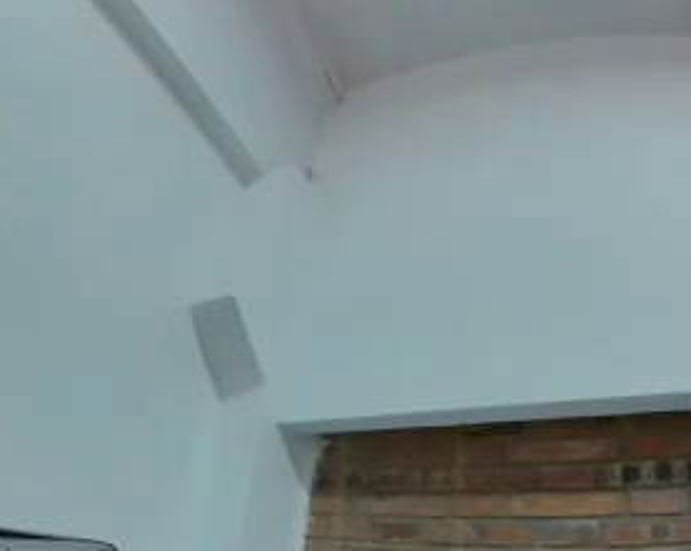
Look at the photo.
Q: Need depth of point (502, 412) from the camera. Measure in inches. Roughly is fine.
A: Close to 25 in.
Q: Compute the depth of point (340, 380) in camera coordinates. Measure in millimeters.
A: I'd estimate 794 mm.
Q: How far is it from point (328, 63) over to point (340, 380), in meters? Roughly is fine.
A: Somewhere around 1.51 m.
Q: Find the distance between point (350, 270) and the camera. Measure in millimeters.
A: 1013 mm.
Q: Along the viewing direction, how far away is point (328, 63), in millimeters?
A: Depth: 1737 mm.
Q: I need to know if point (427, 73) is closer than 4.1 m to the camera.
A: Yes.
